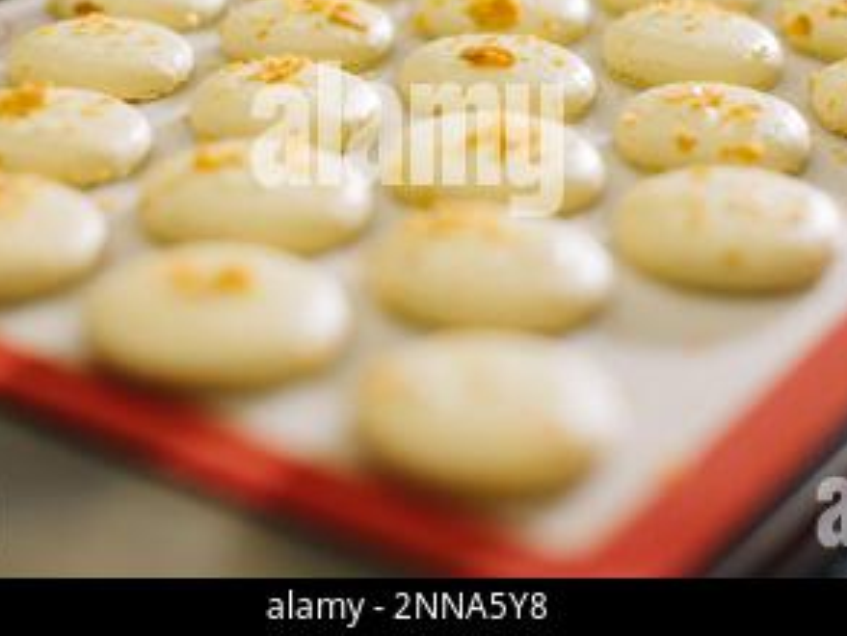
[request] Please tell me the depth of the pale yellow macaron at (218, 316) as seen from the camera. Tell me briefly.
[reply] The distance from the camera to the pale yellow macaron at (218, 316) is 37.8 centimetres.
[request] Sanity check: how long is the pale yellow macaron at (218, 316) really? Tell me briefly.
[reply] The span of the pale yellow macaron at (218, 316) along its longest direction is 4.5 centimetres.
